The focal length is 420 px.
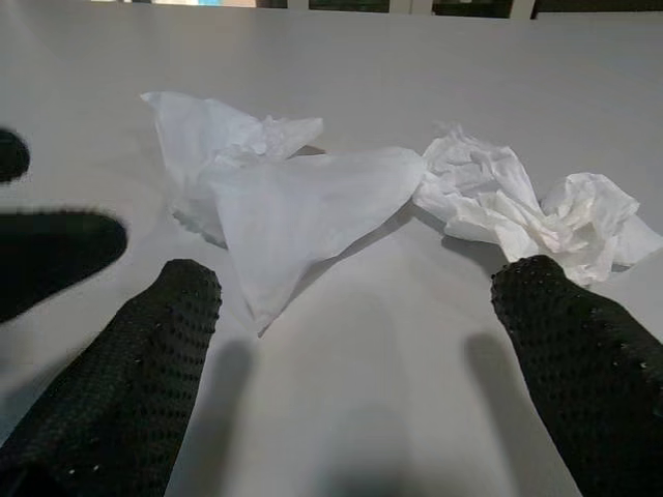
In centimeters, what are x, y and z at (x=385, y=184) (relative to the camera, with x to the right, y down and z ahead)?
(2.2, -2.2, 16.4)

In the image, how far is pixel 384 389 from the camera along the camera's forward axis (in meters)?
0.108

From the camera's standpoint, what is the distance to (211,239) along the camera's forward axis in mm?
153

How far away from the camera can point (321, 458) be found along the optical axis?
0.313ft

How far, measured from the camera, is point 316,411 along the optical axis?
104mm

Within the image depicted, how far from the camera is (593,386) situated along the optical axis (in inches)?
2.70

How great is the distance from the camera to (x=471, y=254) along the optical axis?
14.8 centimetres

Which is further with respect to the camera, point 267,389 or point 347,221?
point 347,221

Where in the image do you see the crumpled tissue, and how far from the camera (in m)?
(524, 202), 0.146 m

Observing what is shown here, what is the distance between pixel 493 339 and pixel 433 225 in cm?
5.4

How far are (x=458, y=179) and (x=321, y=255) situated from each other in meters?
0.061

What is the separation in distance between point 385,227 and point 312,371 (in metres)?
0.067

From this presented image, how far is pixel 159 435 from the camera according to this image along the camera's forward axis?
0.070 meters

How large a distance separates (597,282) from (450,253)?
47 millimetres

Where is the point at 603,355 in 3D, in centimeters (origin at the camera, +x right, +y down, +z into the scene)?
(4.3, 1.8, 6.6)

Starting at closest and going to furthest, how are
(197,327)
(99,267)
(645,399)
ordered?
(645,399)
(197,327)
(99,267)

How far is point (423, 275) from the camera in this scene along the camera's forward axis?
5.54 inches

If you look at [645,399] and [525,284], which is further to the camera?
[525,284]
